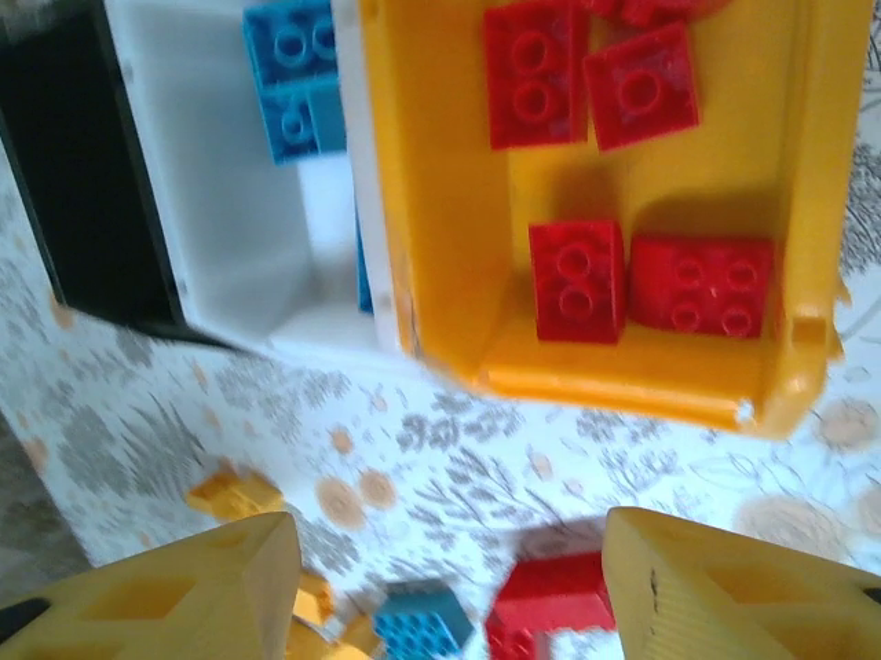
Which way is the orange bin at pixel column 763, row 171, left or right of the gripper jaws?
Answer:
right
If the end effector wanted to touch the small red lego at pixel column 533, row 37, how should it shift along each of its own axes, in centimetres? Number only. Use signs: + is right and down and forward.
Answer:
(3.0, -8.5, 13.7)
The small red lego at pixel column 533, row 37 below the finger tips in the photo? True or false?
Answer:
false
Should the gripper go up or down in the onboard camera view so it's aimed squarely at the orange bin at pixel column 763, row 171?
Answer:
up
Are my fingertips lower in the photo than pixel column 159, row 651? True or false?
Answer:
false
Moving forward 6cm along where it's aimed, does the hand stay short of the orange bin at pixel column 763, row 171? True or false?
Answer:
true
